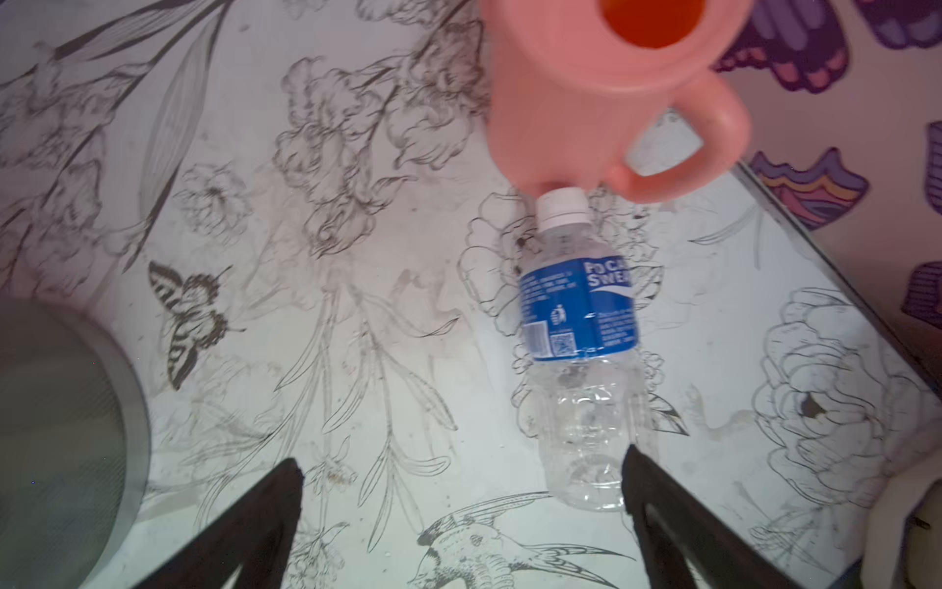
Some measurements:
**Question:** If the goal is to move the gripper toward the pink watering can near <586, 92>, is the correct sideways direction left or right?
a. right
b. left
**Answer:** a. right

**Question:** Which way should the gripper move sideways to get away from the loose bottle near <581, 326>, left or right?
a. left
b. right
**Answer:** a. left

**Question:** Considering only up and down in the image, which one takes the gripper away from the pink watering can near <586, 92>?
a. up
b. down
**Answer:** b. down

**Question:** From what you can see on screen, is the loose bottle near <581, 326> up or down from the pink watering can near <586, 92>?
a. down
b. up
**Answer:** a. down

